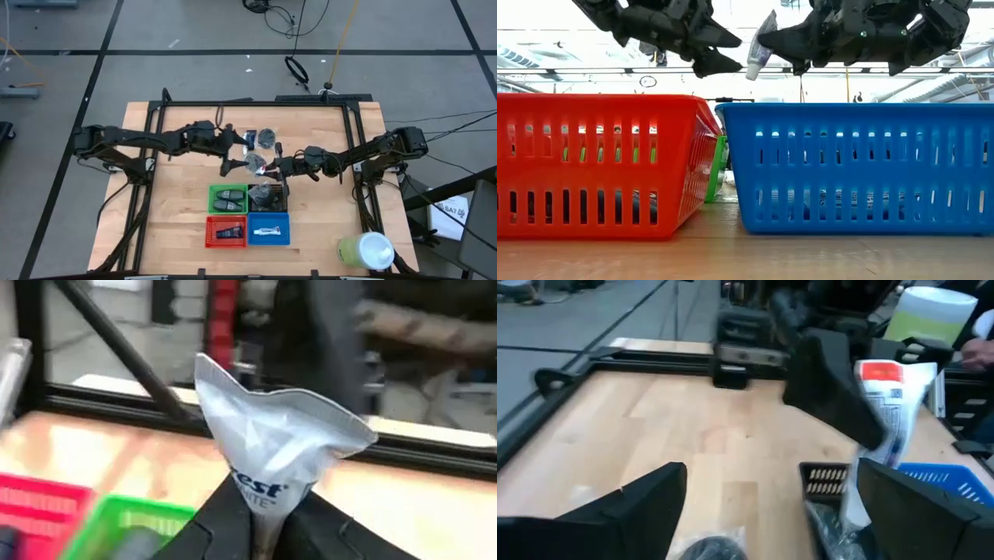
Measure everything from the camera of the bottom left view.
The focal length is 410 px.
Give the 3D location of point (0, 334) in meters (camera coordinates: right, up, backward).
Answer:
(-2.014, 0.693, -3.116)

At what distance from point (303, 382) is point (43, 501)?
0.28 m

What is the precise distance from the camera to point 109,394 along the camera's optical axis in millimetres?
629

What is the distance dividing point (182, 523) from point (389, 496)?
0.29 metres

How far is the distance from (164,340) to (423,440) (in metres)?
3.17

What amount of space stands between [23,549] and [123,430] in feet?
0.86

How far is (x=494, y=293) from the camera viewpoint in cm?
18.0

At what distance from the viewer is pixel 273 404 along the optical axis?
89 mm

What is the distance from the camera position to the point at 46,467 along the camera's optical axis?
45.8cm

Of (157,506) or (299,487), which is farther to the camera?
(157,506)

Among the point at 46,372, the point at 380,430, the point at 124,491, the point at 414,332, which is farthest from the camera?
the point at 380,430

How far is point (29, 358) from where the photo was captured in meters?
0.55

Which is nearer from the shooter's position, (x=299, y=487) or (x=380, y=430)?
(x=299, y=487)

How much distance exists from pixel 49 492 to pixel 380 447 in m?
0.45

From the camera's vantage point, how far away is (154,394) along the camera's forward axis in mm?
564

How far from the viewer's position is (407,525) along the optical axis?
463 millimetres

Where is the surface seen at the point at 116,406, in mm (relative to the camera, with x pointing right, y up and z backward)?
(-202, 21, -602)

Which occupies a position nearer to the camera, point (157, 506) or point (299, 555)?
point (299, 555)

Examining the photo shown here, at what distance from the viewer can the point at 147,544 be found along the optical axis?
1.017ft

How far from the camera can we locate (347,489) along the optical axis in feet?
1.68

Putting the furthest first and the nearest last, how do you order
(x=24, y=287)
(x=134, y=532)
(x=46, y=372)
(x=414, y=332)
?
(x=46, y=372) > (x=24, y=287) > (x=134, y=532) > (x=414, y=332)

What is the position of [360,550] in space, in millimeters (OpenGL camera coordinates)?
(17, -20, -64)

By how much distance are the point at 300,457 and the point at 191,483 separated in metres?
0.40
